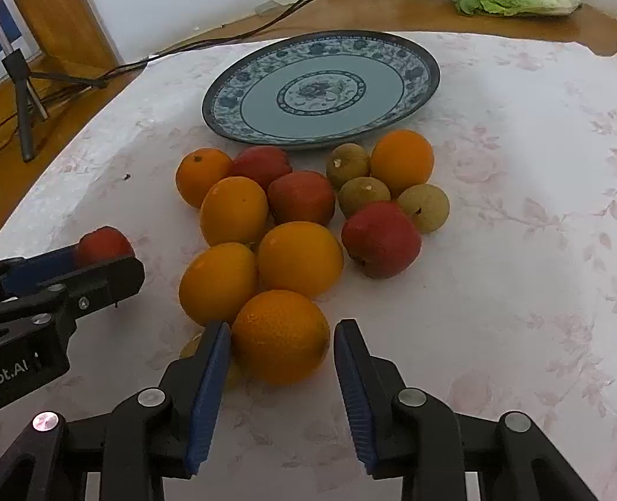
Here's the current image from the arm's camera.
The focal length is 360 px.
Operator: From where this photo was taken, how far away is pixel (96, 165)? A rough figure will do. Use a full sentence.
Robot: From the viewpoint of this photo, pixel (96, 165) is 11 in away.
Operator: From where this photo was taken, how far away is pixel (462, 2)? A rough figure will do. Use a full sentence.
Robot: From the viewpoint of this photo, pixel (462, 2) is 13 in away.
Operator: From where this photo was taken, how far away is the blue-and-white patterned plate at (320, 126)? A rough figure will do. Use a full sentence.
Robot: From the viewpoint of this photo, the blue-and-white patterned plate at (320, 126) is 9 in away.
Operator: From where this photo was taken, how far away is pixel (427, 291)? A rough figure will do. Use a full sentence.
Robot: From the viewpoint of this photo, pixel (427, 291) is 6 in away.
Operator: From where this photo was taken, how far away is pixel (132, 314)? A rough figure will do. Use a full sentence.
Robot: From the viewpoint of this photo, pixel (132, 314) is 7 in away.
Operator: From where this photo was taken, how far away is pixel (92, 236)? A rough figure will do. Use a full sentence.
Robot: From the viewpoint of this photo, pixel (92, 236) is 6 in away.
